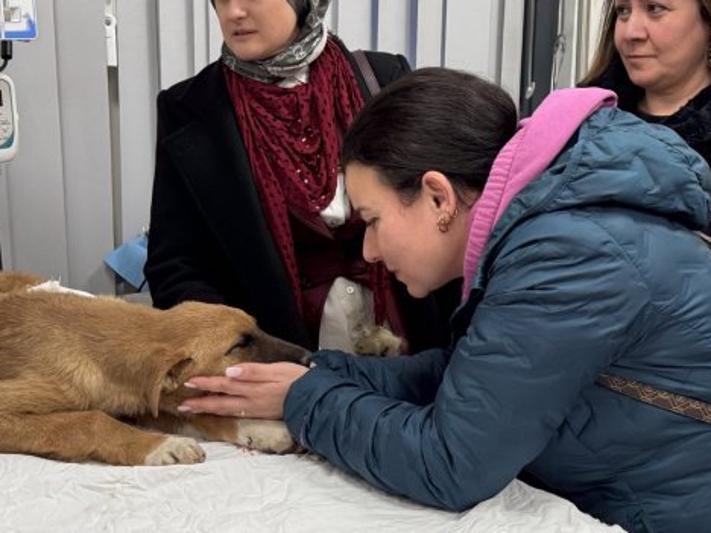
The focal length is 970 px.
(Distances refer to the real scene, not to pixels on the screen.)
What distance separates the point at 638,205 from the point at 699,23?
0.91 metres

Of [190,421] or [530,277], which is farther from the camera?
[190,421]

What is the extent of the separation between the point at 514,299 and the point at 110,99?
2.11 meters

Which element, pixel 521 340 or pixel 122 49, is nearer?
pixel 521 340

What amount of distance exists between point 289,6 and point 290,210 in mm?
367

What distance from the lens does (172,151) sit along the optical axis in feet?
6.00

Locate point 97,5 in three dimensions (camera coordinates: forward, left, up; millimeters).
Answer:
(2735, 726, 737)

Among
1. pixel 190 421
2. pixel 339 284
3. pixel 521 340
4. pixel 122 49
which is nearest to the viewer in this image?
pixel 521 340

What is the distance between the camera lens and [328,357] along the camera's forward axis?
1.42 metres

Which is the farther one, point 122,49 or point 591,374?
point 122,49

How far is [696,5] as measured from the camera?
1.85 meters

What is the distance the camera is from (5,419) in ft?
4.36

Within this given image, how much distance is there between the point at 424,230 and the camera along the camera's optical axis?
1249 mm

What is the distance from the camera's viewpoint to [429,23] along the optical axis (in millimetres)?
3320

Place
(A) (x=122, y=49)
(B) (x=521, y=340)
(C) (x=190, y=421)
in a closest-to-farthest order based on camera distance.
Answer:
(B) (x=521, y=340) → (C) (x=190, y=421) → (A) (x=122, y=49)

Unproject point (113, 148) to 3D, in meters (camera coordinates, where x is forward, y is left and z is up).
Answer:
(2.92, 0.73, 0.36)

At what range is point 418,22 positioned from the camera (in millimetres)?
3291

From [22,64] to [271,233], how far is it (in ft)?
4.18

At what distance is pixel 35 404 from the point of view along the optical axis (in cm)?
135

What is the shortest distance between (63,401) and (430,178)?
0.61 metres

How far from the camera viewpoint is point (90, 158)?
2.85 metres

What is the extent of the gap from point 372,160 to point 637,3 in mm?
912

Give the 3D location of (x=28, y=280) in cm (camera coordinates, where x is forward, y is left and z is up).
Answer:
(183, 62, -3)
